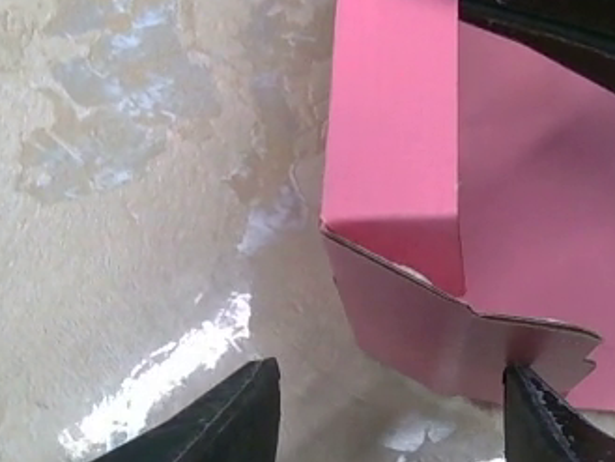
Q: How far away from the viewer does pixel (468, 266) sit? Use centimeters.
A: Pixel (468, 266) lies at roughly 21.0 centimetres from the camera.
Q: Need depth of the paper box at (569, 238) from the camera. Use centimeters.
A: Seen from the camera, the paper box at (569, 238) lies at a depth of 22.0 centimetres.
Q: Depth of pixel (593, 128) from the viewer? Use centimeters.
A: The depth of pixel (593, 128) is 23.8 centimetres.
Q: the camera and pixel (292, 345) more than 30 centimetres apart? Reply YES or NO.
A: NO
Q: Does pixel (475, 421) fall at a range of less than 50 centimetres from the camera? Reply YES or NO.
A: YES
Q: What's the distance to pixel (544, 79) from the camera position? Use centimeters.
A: Pixel (544, 79) lies at roughly 24.3 centimetres from the camera.
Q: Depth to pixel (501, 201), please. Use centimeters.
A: The z-distance from the camera to pixel (501, 201) is 22.1 centimetres.
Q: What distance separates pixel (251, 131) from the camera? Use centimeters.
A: Seen from the camera, pixel (251, 131) lies at a depth of 21.5 centimetres.
